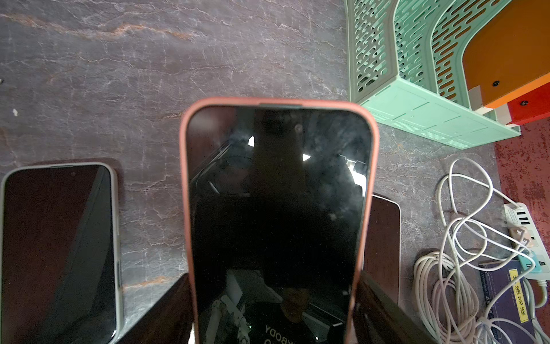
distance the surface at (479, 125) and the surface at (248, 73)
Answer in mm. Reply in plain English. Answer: Straight line: 407 millimeters.
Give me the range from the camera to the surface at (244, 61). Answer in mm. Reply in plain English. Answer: It's about 274 millimeters away.
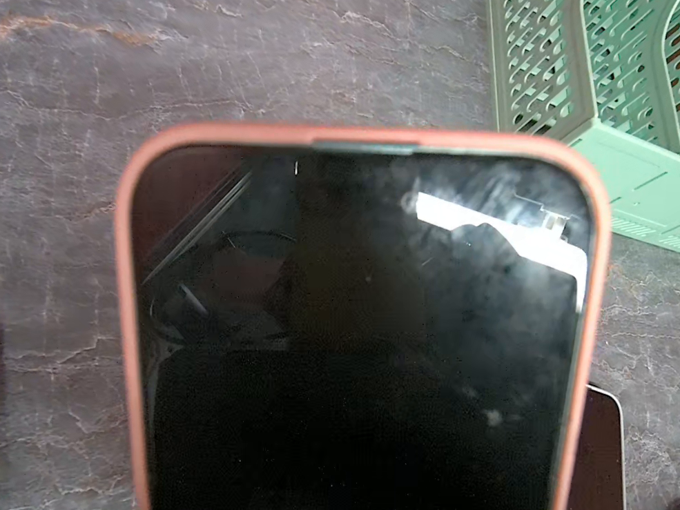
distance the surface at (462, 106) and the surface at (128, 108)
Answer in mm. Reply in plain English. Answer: Straight line: 246 millimeters.
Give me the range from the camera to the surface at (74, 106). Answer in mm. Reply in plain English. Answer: It's about 264 millimeters away.
